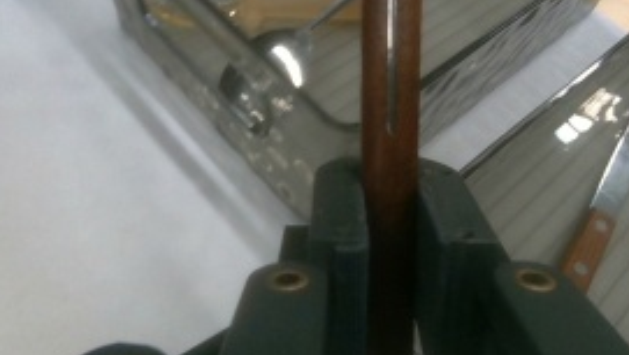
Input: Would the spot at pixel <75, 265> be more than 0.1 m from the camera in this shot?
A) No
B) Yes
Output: B)
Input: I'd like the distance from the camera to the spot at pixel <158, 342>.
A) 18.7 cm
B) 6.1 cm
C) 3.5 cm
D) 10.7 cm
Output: A)
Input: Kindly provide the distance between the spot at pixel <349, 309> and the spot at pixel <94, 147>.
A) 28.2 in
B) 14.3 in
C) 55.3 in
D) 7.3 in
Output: D)
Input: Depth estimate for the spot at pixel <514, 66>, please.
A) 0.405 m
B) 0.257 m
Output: B)
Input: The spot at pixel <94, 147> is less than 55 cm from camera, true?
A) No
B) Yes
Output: B)
